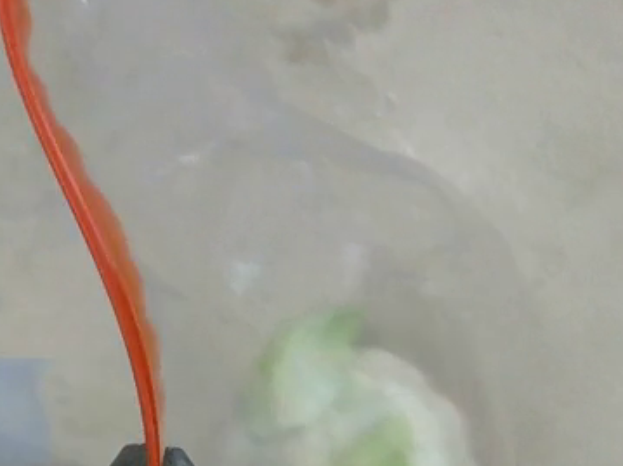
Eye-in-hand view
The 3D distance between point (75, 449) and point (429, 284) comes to 7.4 in.
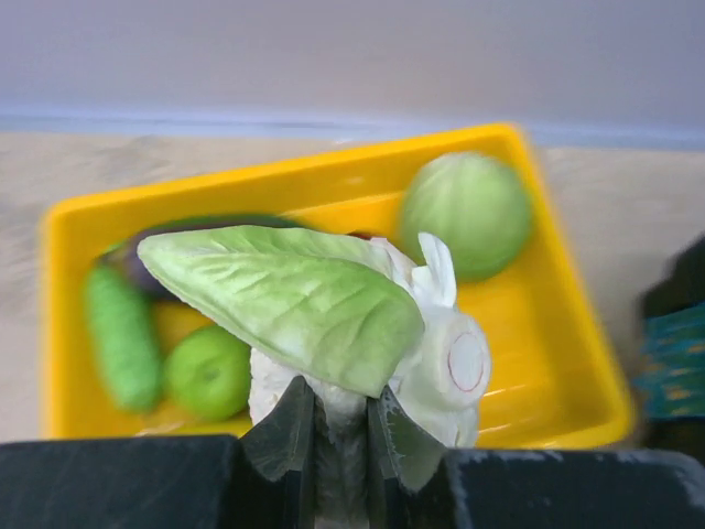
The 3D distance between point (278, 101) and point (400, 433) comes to 15.5 in.
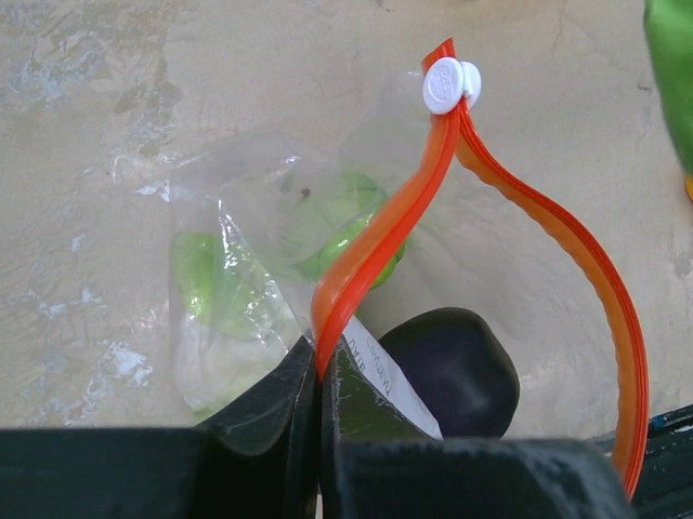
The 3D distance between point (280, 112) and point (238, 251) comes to 4.2 in.
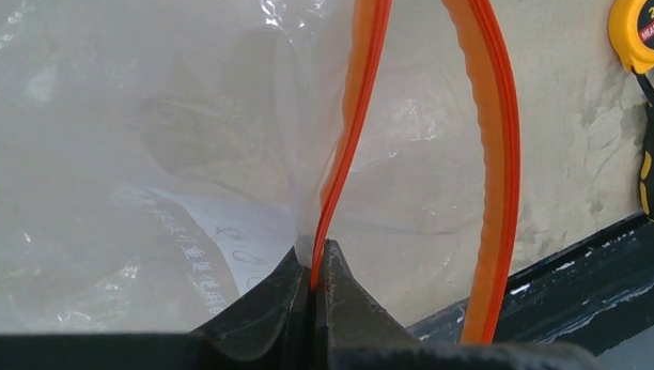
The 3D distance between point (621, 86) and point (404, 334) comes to 14.0 in.
